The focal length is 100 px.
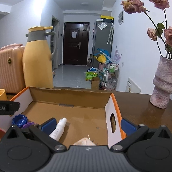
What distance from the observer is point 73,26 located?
13.156 ft

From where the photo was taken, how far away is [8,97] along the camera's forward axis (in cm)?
39.0

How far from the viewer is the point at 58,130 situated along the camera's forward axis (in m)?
0.224

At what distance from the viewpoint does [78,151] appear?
4.9 centimetres

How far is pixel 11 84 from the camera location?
38.6 centimetres

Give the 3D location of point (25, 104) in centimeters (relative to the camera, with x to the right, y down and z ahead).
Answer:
(-23.6, 6.7, 32.4)

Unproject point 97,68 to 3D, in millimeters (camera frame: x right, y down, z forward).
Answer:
(331, -549, 2988)

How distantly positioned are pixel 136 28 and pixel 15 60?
143.3cm

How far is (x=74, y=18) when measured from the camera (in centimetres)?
381.5

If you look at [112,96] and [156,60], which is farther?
[156,60]

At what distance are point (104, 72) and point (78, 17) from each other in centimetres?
335.6

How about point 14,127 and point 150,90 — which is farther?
point 150,90

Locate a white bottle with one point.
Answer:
(58, 129)

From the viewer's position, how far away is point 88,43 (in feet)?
14.018

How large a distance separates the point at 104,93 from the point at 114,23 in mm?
2863

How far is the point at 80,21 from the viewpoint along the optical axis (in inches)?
151.85

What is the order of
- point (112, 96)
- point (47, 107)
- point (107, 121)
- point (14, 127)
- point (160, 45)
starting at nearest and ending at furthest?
point (14, 127) → point (107, 121) → point (112, 96) → point (47, 107) → point (160, 45)

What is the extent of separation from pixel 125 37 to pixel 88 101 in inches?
67.97
